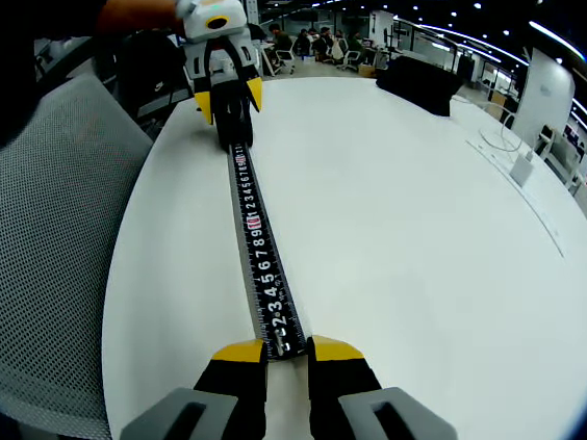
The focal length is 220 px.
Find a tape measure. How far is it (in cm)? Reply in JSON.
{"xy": [269, 292], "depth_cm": 13.6}
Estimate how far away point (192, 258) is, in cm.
16.8
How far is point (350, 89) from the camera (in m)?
0.450
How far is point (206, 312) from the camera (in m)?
0.140
